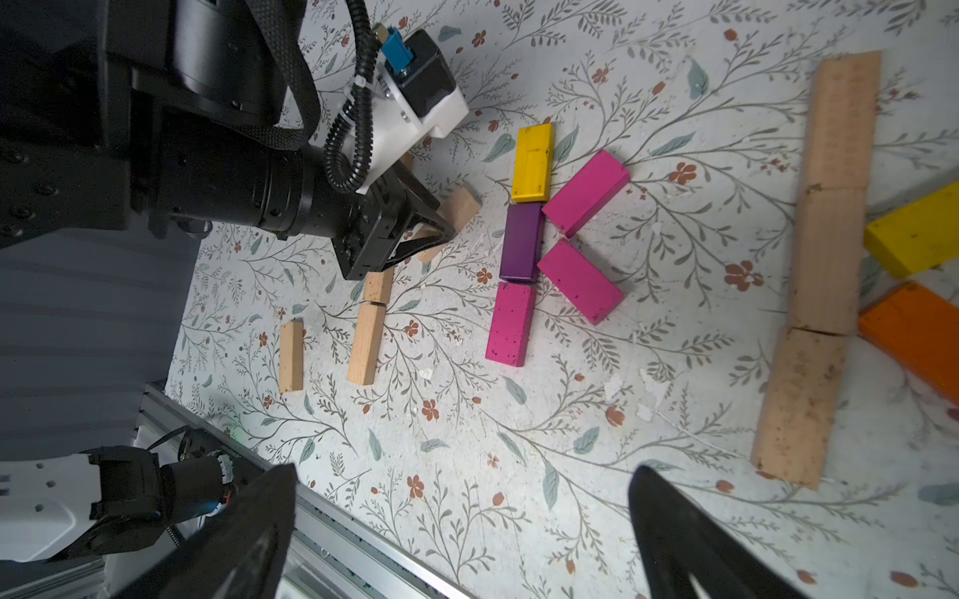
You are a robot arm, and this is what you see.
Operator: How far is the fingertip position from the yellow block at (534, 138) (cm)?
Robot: 26.2 centimeters
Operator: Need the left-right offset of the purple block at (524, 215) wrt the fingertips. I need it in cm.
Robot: 4.7 centimeters right
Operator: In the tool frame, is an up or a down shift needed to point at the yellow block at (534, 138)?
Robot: up
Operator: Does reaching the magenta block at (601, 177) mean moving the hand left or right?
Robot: right
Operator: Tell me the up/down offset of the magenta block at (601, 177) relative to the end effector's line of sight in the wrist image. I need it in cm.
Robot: 4.8 centimeters up
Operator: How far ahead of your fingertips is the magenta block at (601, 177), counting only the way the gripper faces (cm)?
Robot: 19.9 centimeters
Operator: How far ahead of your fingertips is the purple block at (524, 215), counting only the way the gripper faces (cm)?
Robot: 21.3 centimeters
